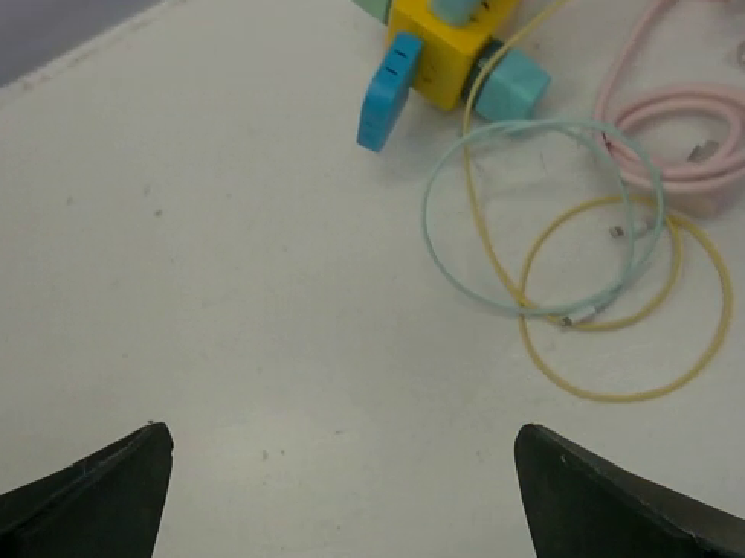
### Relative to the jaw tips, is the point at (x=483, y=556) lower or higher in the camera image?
The point at (x=483, y=556) is lower in the camera image.

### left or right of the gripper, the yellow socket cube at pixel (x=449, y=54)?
Pretty sure it's right.

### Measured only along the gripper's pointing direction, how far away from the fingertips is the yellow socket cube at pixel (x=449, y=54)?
That'd be 0.289 metres.

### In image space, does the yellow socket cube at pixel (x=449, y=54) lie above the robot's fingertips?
Yes.

